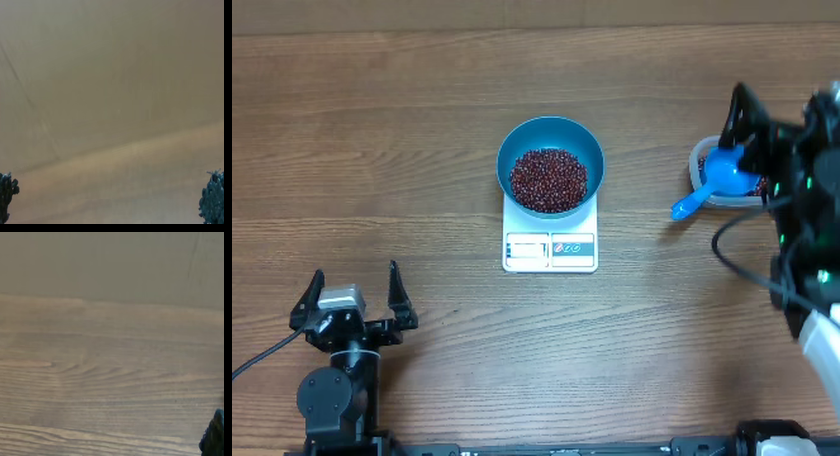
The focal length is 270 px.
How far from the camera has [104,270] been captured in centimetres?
57.7

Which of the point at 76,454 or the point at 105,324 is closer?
the point at 76,454

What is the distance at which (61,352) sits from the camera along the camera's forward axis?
41.5cm

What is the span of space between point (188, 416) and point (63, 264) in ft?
1.319

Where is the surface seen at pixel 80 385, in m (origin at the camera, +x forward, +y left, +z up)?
(0.355, 0.043, -0.055)

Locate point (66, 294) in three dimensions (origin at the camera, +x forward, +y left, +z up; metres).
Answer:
(0.604, 0.106, 0.114)

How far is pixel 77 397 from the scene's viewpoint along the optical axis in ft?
1.104

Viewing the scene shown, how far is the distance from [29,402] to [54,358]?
9.7cm

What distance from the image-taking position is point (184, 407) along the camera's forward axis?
0.342 meters

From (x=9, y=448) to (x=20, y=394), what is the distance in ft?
0.256

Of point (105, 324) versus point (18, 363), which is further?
point (105, 324)

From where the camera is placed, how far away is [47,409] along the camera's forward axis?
0.314 metres

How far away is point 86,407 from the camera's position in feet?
1.065

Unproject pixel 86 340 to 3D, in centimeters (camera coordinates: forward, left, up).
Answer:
(45.3, 4.4, 0.6)

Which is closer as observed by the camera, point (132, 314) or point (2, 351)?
point (2, 351)

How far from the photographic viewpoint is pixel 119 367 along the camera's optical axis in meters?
0.397

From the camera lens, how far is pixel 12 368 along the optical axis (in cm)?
37.0

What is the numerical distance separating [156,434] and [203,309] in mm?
380

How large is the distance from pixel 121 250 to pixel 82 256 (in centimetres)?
8.2

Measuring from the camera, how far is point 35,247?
0.548 metres

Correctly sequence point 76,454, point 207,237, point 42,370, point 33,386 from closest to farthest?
point 76,454, point 33,386, point 42,370, point 207,237

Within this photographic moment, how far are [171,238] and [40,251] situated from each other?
10.69 inches

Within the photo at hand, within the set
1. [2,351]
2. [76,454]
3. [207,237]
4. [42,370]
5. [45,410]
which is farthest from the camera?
[207,237]
